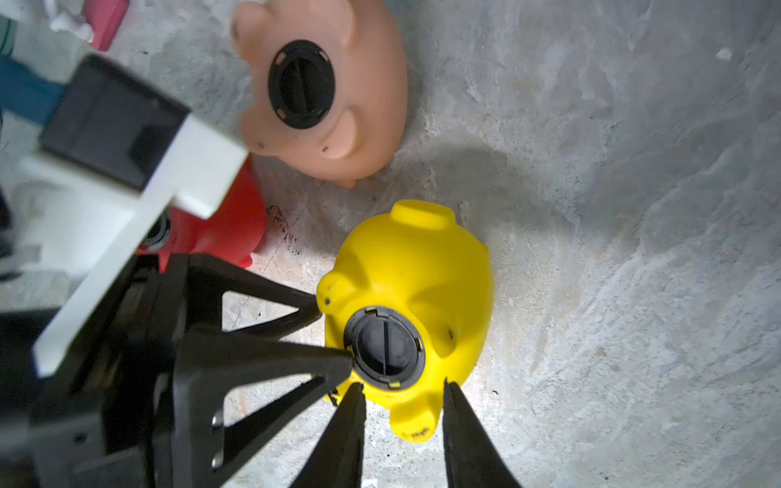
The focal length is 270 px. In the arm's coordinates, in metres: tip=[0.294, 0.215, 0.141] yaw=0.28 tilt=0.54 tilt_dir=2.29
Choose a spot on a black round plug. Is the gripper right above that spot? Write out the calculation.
Black round plug: pixel (384, 346)
Going straight down, the gripper lands at: (420, 350)
Gap right in the image ≈ -0.020 m
Gap up in the image ≈ -0.001 m
Image right, in the arm's axes = (cos(yaw), sin(yaw)) = (cos(0.28), sin(0.28)) = (0.961, 0.276)
Image up, in the arm's axes = (-sin(yaw), cos(yaw)) = (-0.276, 0.961)
Move = gap right · image right + gap up · image up = -0.020 · (0.961, 0.276) + (-0.001) · (-0.276, 0.961) = (-0.019, -0.006) m
New position = tip + move = (0.294, 0.215) + (-0.019, -0.006) = (0.275, 0.209) m
Length of the move = √((-0.019)² + (-0.006)²) = 0.01992 m
Lined up (within 0.02 m)? 0.01992 < 0.02, so yes
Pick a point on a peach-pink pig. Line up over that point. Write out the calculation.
Peach-pink pig: pixel (363, 106)
Going straight down, the gripper lands at: (420, 350)
Gap right in the image ≈ -0.035 m
Gap up in the image ≈ 0.122 m
Image right, in the arm's axes = (cos(yaw), sin(yaw)) = (cos(0.28), sin(0.28)) = (0.961, 0.276)
Image up, in the arm's axes = (-sin(yaw), cos(yaw)) = (-0.276, 0.961)
Move = gap right · image right + gap up · image up = -0.035 · (0.961, 0.276) + 0.122 · (-0.276, 0.961) = (-0.067, 0.108) m
New position = tip + move = (0.294, 0.215) + (-0.067, 0.108) = (0.227, 0.323) m
Length of the move = √((-0.067)² + 0.108²) = 0.127 m
Already lined up (within 0.02 m)? 0.127 ≥ 0.02, so no
